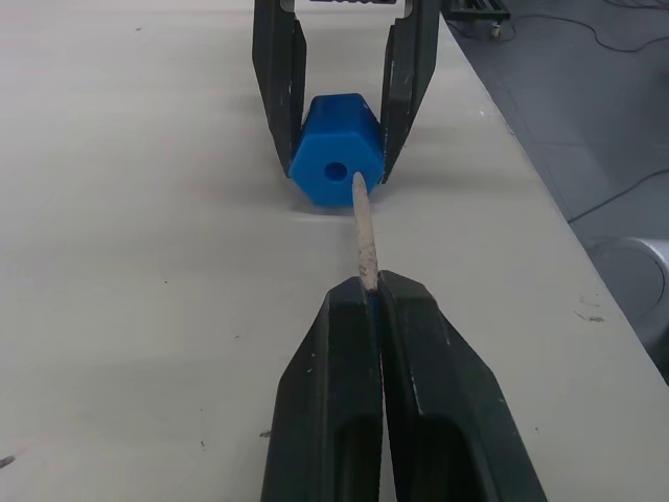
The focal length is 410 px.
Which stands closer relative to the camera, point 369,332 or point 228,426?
point 369,332

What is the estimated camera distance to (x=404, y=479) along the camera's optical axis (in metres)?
0.064

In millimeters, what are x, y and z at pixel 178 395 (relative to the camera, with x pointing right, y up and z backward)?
(-38, -36, -99)

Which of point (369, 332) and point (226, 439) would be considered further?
point (226, 439)

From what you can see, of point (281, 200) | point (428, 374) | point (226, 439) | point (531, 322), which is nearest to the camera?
point (428, 374)

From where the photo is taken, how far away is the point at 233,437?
0.093 m

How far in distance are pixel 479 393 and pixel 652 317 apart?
29.5 centimetres

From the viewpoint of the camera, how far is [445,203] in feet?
0.492

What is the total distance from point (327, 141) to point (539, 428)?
96 millimetres

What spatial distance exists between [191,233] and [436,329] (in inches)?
3.73

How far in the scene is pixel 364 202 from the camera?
12.4 cm

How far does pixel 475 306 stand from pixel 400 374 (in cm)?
6.3

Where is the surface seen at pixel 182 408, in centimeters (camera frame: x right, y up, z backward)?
(-3.6, -3.8, -9.7)

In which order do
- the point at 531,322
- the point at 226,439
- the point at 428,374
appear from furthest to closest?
the point at 531,322, the point at 226,439, the point at 428,374

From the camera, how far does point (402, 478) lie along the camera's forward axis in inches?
2.54

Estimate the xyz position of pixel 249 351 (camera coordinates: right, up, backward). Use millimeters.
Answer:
(-22, -27, -107)

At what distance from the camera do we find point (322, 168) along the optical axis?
0.134m

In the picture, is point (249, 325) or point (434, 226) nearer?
point (249, 325)

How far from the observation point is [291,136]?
0.450ft

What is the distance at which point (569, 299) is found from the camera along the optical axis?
0.401 ft

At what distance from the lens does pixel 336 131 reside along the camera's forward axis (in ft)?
0.421

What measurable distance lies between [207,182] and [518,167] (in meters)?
0.123

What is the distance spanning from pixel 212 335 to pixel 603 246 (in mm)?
295
